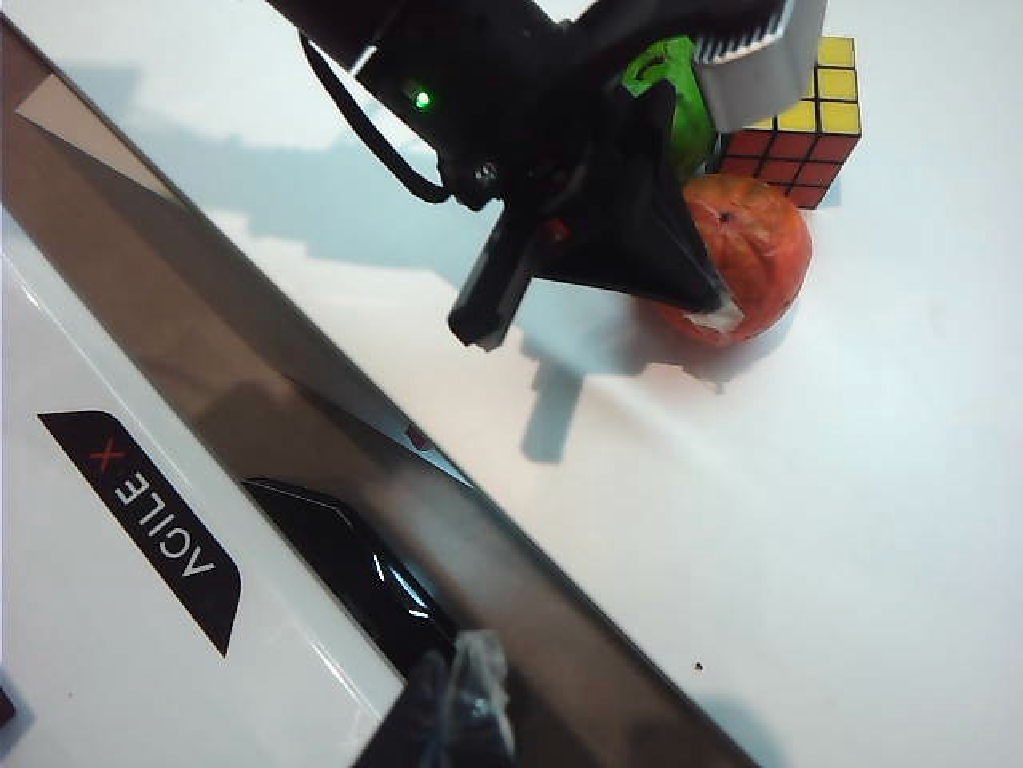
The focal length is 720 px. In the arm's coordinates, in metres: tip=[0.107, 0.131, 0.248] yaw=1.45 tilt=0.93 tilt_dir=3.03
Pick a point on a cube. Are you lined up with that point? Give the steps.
Cube: pixel (796, 151)
Going straight down, the gripper lands at: (524, 669)
Gap right in the picture ≈ 0.129 m
Gap up in the picture ≈ 0.224 m
Picture right, in the arm's axes = (cos(yaw), sin(yaw)) = (cos(1.45), sin(1.45)) = (0.121, 0.993)
Picture up, in the arm's axes = (-sin(yaw), cos(yaw)) = (-0.993, 0.121)
Move = gap right × picture right + gap up × picture up = 0.129 × (0.121, 0.993) + 0.224 × (-0.993, 0.121) = (-0.207, 0.155) m
New position = tip + move = (0.107, 0.131) + (-0.207, 0.155) = (-0.100, 0.286) m
Length of the move = √((-0.207)² + 0.155²) = 0.259 m
Lined up (within 0.02 m)? 0.259 ≥ 0.02, so no
